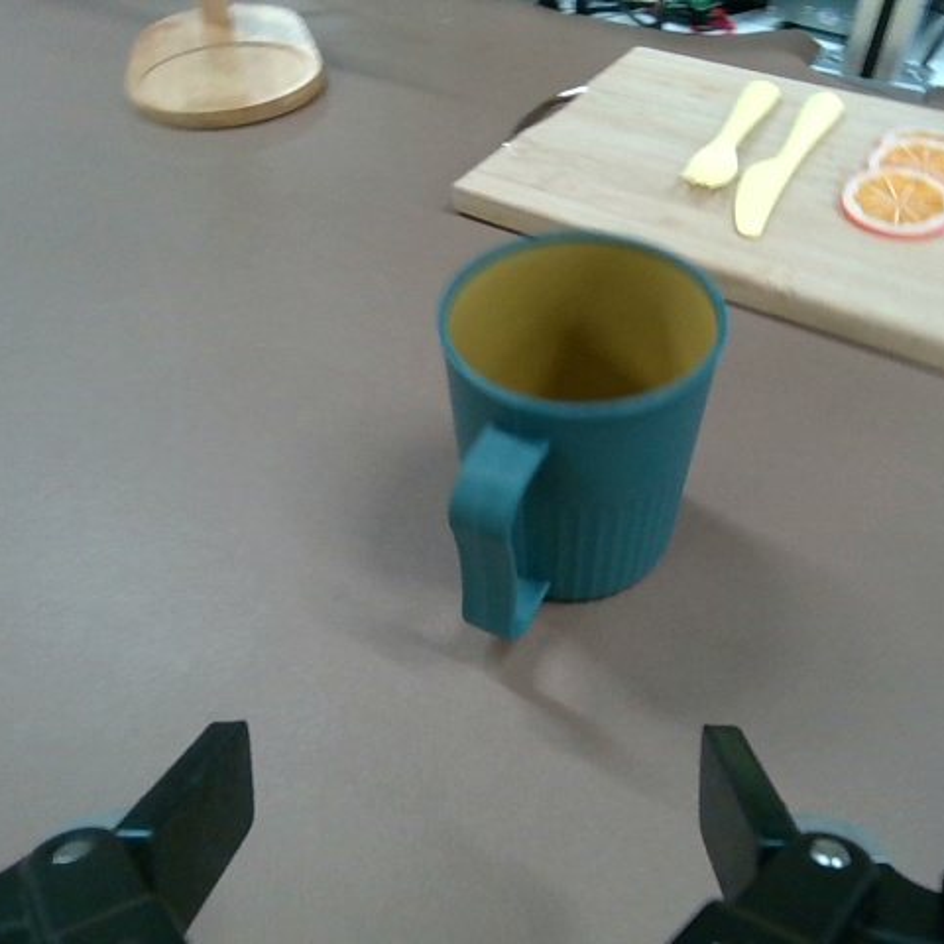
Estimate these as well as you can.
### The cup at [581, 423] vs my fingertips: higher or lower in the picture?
higher

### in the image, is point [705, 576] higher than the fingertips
yes

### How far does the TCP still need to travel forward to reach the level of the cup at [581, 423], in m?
0.041 m

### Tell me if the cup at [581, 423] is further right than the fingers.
yes

